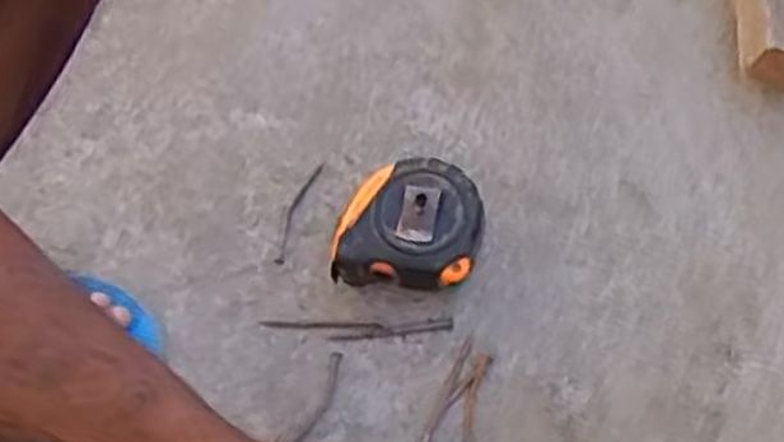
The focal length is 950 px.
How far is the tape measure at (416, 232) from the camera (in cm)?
59.7
